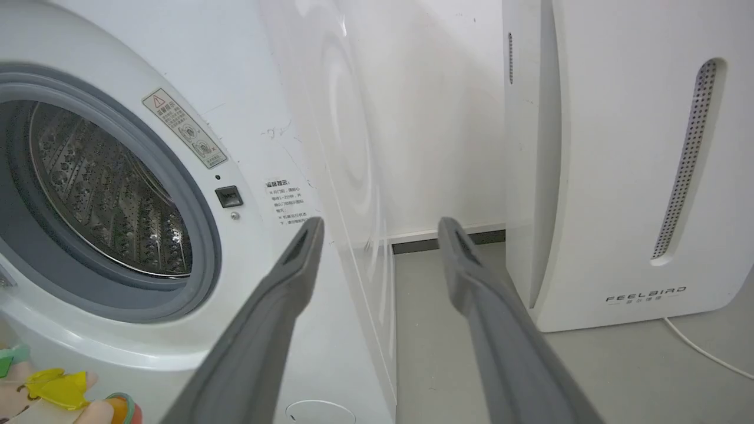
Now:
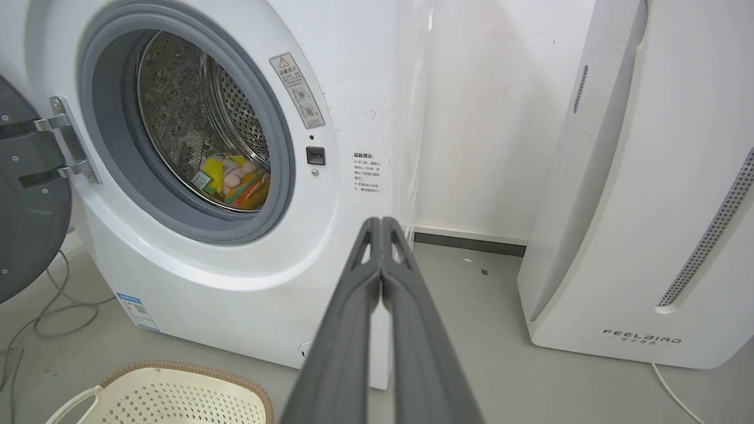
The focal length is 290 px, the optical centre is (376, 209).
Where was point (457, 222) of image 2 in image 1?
[431, 223]
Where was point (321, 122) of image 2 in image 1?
[223, 157]
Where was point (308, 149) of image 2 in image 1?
[219, 192]
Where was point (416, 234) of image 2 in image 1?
[393, 246]
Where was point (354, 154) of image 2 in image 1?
[267, 184]
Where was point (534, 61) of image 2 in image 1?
[460, 44]
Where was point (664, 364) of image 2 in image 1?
[677, 316]
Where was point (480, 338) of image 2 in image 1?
hidden
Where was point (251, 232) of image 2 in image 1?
[189, 300]
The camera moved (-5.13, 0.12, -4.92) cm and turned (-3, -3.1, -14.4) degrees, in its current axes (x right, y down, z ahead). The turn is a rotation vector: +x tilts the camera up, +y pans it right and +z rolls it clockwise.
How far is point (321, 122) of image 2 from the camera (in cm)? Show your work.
Match in image 1: (223, 157)
Lens distortion: small
With the camera's turn undone = (223, 157) rotated by (3, 3.1, 14.4) degrees = (260, 109)
Disparity in x = 260 − 321 = -61 px
Pixels from centre = 260 − 376 = -116 px
Depth = (focal length × move right − pixels from centre × move ahead) / disparity = (290 × (-5.13) − (-116) × (-4.92)) / (-61) = (-1487.7 − 570.72) / (-61) = -2058.42 / (-61) = 33.7 cm
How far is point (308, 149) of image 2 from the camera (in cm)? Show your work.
Match in image 1: (219, 192)
Lens distortion: small
With the camera's turn undone = (219, 192) rotated by (3, 3.1, 14.4) degrees = (248, 142)
Disparity in x = 248 − 308 = -60 px
Pixels from centre = 248 − 376 = -128 px
Depth = (focal length × move right − pixels from centre × move ahead) / disparity = (290 × (-5.13) − (-128) × (-4.92)) / (-60) = (-1487.7 − 629.76) / (-60) = -2117.46 / (-60) = 35.3 cm
